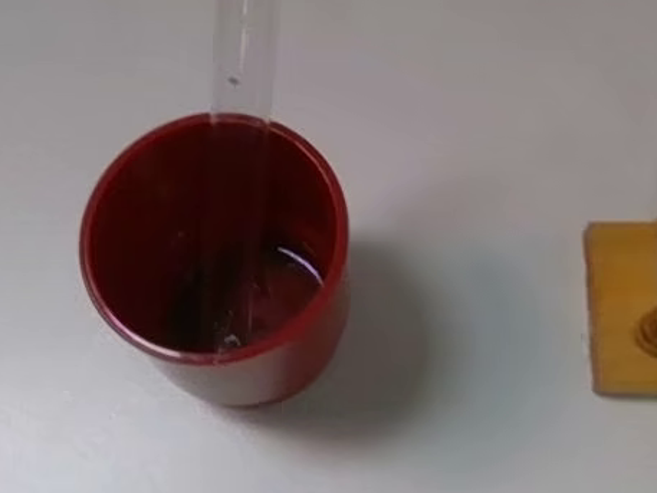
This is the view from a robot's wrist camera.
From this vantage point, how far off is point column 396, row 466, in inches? 13.4
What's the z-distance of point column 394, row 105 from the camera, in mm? 398
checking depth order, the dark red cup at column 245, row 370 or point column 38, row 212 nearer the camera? dark red cup at column 245, row 370
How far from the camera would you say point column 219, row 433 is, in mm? 349
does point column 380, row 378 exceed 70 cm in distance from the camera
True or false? False.
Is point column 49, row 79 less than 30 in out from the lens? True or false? True.
